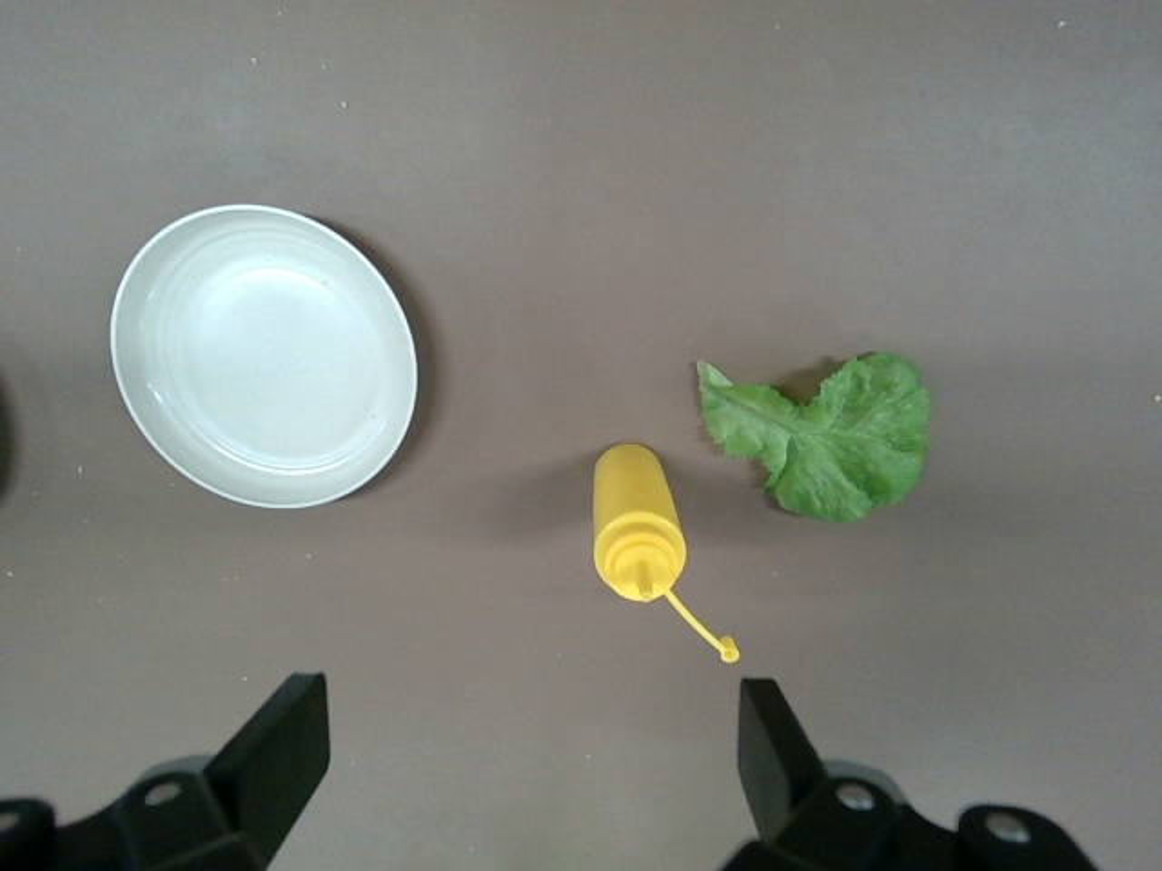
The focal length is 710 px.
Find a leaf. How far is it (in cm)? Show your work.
Position in the image: (841, 454)
Opposite edges: (720, 445), (927, 432)
Size in pixels = √((927 − 720)² + (445 − 432)²) = 207 px
Actual size ≈ 14.1 cm
Depth = focal length × actual size ÷ size in pixels = 710 × 14.1 ÷ 207 = 48.4 cm
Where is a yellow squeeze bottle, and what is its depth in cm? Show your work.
Position in the image: (640, 543)
Opposite edges: (606, 582), (685, 549)
Size in pixels = √((685 − 606)² + (582 − 549)²) = 86 px
Actual size ≈ 4.4 cm
Depth = focal length × actual size ÷ size in pixels = 710 × 4.4 ÷ 86 = 36.3 cm
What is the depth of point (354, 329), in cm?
46.0
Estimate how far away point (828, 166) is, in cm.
43.3
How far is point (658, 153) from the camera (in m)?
0.433
